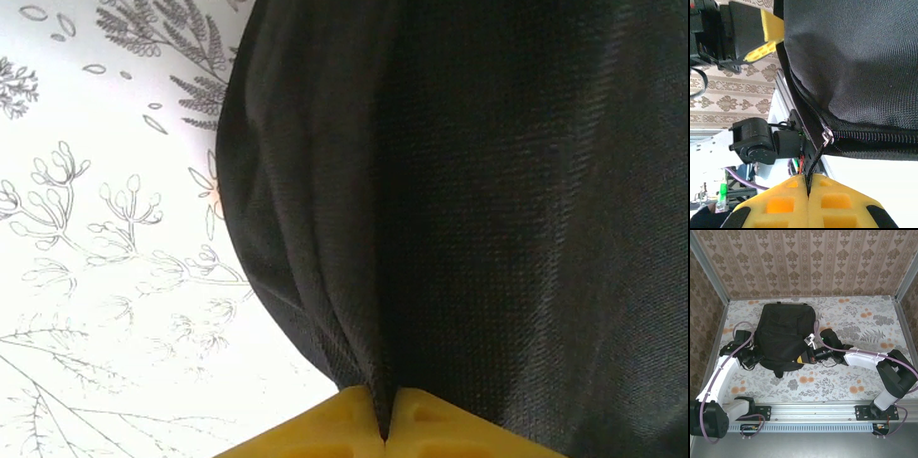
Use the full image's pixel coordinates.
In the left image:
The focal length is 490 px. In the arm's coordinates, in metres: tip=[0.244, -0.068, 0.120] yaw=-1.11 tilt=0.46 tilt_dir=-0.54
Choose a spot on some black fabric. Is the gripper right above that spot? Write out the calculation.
Black fabric: at (534, 183)
Spot straight below the gripper: (275, 269)
Error right in the image ≈ 0.024 m
Error up in the image ≈ 0.043 m
Image right, in the arm's axes = (cos(yaw), sin(yaw)) = (cos(-1.11), sin(-1.11)) = (0.445, -0.896)
Image up, in the arm's axes = (-sin(yaw), cos(yaw)) = (0.896, 0.445)
Move = error right × image right + error up × image up = 0.024 × (0.445, -0.896) + 0.043 × (0.896, 0.445) = (0.049, -0.002) m
New position = tip + move = (0.244, -0.068) + (0.049, -0.002) = (0.293, -0.070) m
Distance to move = √(0.049² + (-0.002)²) = 0.049 m
Lined up (within 0.02 m)? 0.049 ≥ 0.02, so no
